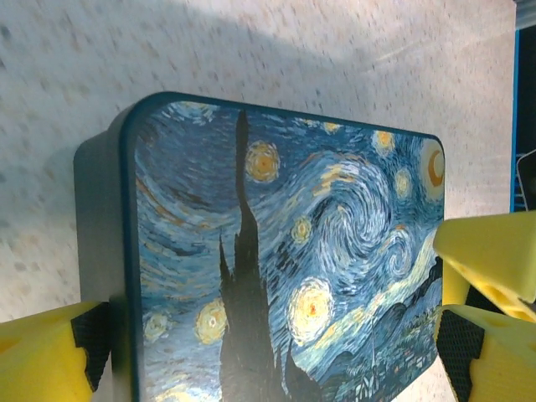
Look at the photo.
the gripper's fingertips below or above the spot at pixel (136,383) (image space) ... above
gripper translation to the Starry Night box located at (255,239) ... 0.5 cm left, 1.8 cm up, 1.5 cm forward
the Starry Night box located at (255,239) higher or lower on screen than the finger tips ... higher
